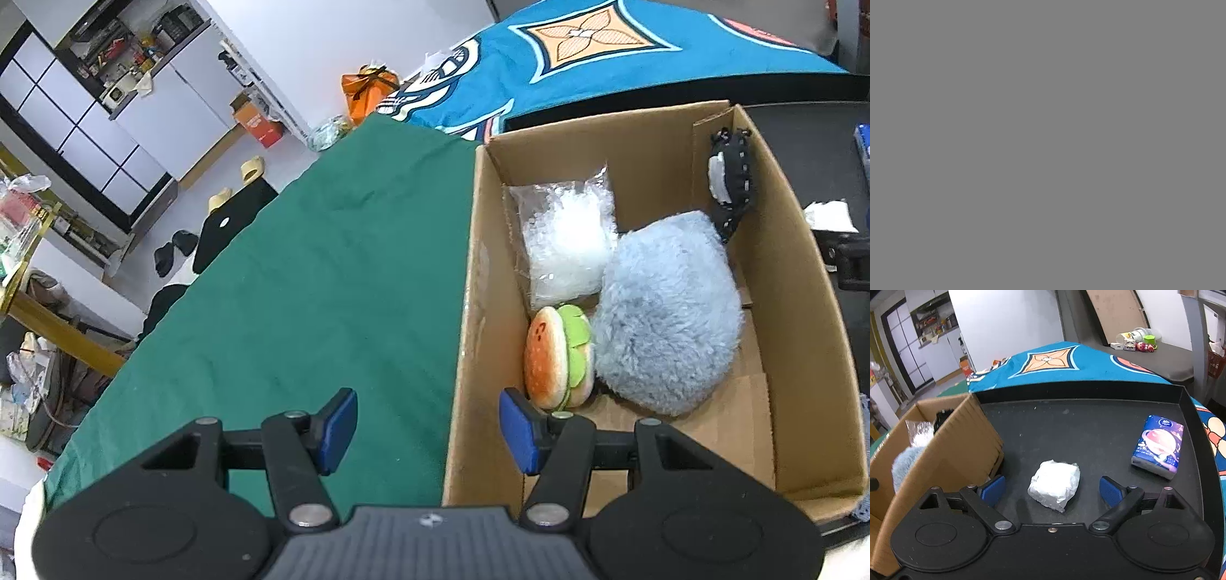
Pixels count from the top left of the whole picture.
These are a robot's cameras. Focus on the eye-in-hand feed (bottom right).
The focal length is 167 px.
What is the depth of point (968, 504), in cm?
6.9
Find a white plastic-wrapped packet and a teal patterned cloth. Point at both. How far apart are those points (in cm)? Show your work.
White plastic-wrapped packet: at (1054, 485), depth ≈ 13.9 cm
Teal patterned cloth: at (1059, 363), depth ≈ 40.1 cm
Difference across the image ≈ 23.1 cm
Depth difference = 40.1 − 13.9 = 26.2 cm
Straight-line distance = √(difference across the image² + depth difference²) = √(23.1² + 26.2²) = 34.9 cm
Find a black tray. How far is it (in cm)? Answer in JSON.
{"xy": [1092, 428], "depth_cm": 21.2}
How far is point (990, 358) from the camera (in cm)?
126.5
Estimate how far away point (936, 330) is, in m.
1.735
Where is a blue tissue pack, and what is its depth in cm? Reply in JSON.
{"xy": [1157, 446], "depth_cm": 14.5}
